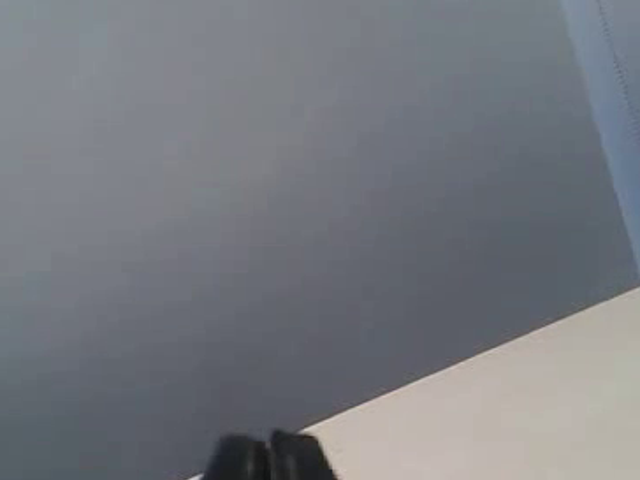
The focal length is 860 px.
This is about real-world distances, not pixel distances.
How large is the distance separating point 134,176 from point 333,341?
0.912 ft

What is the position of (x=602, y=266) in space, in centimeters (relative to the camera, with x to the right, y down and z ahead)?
(31.2, 3.0, 98.3)

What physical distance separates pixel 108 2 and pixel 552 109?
0.47 meters

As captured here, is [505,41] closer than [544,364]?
No

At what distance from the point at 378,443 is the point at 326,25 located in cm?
43.7

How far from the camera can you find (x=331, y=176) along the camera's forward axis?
2.972ft

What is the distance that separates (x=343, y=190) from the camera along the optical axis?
0.91 metres

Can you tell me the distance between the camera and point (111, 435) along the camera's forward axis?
0.92m

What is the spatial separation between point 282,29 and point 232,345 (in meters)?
0.33

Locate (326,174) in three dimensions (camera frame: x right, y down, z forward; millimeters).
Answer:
(6, -68, 905)

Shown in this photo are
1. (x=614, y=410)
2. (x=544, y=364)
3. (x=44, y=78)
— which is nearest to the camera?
(x=614, y=410)

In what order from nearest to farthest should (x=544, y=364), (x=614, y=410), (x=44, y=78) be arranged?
(x=614, y=410)
(x=544, y=364)
(x=44, y=78)

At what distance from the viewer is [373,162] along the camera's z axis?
91.1 cm

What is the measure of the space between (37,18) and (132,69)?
0.323 feet

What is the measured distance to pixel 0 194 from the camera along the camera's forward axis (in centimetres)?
84.6

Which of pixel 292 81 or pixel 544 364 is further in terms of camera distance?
pixel 292 81

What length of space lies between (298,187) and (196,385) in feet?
0.79

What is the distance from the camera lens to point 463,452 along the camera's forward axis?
57.6 cm

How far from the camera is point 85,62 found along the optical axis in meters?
0.83

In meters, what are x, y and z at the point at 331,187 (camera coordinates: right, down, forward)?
(0.012, -0.055, 0.909)

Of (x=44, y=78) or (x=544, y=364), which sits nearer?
(x=544, y=364)

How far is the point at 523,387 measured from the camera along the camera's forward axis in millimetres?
631

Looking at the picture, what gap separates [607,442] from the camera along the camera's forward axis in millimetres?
531
